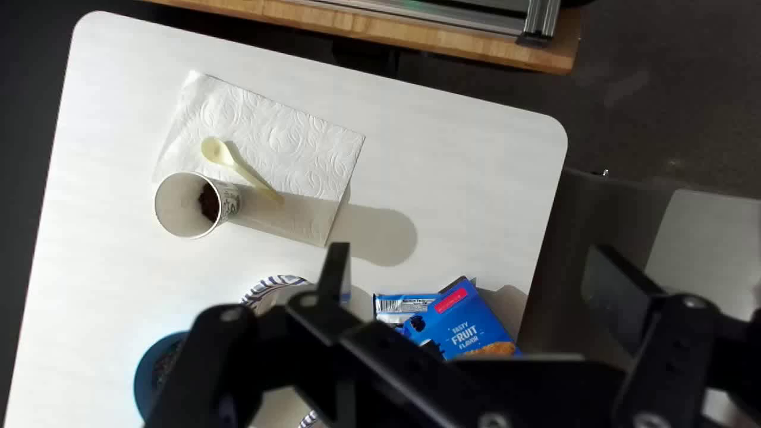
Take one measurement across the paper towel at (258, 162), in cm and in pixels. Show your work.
True size ≈ 28.3 cm
Edges: (170, 128), (343, 195)
Size in the image = √((343 − 170)² + (195 − 128)²) = 186 px
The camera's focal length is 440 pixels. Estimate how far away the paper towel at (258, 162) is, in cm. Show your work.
Depth = focal length × true size / size in the image = 440 × 28.3 / 186 = 66.9 cm
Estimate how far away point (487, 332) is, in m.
0.631
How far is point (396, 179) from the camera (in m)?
0.658
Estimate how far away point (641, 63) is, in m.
1.436
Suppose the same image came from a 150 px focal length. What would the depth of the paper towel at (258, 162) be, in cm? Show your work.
Depth = focal length × true size / size in the image = 150 × 28.3 / 186 = 22.8 cm
